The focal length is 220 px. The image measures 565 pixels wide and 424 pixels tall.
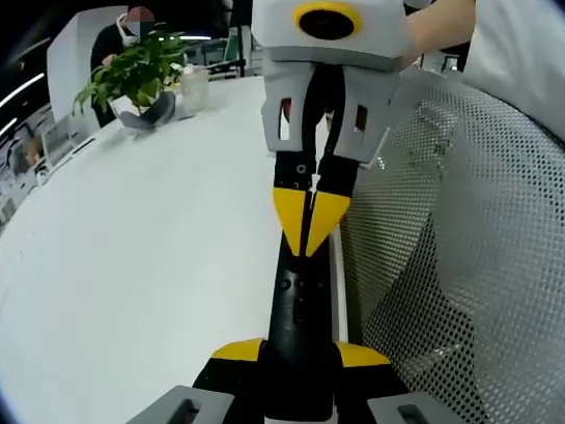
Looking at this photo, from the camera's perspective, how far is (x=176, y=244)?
0.19 m

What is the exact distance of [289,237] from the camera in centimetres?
14.3

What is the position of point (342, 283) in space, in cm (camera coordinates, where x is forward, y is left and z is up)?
(14.5, -4.2, -5.0)

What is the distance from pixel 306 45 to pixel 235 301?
0.16 meters

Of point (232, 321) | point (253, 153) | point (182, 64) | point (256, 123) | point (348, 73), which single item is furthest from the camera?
point (182, 64)

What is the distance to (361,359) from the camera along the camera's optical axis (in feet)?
0.24

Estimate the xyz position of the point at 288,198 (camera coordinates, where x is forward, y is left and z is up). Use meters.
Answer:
(0.135, -0.004, 0.008)

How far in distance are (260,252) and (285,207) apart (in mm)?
59

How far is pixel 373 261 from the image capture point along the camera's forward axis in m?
0.18

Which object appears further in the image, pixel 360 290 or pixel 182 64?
pixel 182 64

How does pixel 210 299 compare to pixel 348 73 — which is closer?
pixel 348 73

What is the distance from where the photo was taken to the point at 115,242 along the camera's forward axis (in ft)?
0.64

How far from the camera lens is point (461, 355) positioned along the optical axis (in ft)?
0.31

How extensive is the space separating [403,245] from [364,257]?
0.04 meters

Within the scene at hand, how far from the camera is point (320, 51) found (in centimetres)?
8.7

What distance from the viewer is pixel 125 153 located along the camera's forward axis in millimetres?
394

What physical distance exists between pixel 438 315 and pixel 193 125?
1.828 feet

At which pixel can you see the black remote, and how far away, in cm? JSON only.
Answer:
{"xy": [300, 308], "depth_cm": 11.7}
